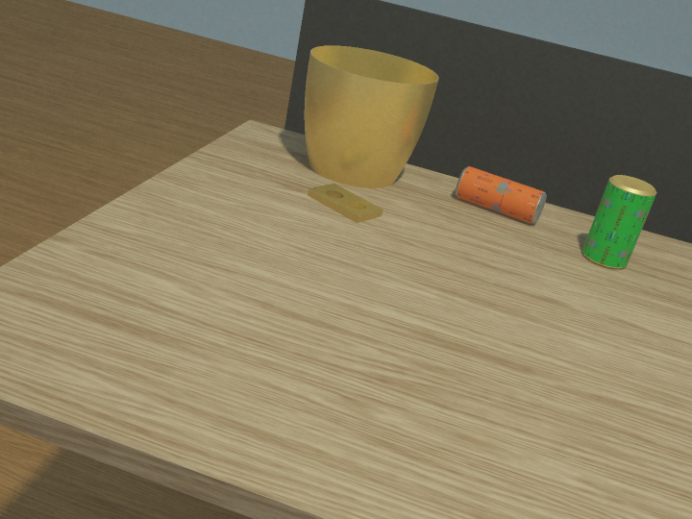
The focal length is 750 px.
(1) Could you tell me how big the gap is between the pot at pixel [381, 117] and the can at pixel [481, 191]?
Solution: 84 millimetres
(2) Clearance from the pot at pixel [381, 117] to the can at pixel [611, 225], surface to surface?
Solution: 284 millimetres
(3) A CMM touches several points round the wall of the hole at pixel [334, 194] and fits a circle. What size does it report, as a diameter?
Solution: 27 millimetres
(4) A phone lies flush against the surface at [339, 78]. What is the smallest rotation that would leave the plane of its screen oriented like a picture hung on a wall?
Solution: 1 degree
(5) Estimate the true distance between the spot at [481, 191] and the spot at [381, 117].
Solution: 205 millimetres
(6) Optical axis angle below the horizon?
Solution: 27 degrees
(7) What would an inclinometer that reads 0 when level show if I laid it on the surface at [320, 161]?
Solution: 72 degrees
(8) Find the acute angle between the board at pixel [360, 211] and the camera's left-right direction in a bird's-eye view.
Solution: 43 degrees
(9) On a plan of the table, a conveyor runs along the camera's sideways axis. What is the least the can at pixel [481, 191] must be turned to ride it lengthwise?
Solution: 27 degrees
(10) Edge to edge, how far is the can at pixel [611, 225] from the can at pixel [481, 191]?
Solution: 83 millimetres
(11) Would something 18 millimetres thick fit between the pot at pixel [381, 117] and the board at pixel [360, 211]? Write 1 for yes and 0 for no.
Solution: 1
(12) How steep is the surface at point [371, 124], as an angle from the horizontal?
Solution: 85 degrees
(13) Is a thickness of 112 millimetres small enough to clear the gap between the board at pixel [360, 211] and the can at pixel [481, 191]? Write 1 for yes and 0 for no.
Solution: 1
